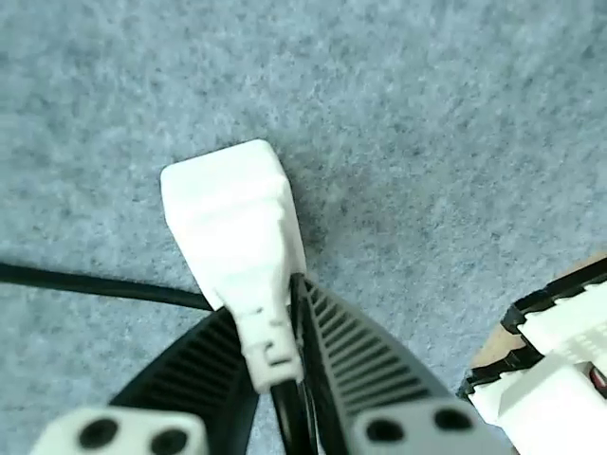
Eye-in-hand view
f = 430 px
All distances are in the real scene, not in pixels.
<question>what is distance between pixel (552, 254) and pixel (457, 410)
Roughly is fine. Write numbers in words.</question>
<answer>one hundred thirty-two millimetres</answer>
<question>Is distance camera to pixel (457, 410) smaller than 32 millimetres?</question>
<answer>no</answer>
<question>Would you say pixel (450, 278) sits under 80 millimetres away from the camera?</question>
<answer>no</answer>
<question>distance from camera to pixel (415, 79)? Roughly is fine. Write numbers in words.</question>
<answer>one hundred fourteen millimetres</answer>
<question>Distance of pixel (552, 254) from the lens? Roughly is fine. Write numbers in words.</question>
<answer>one hundred eighty-one millimetres</answer>
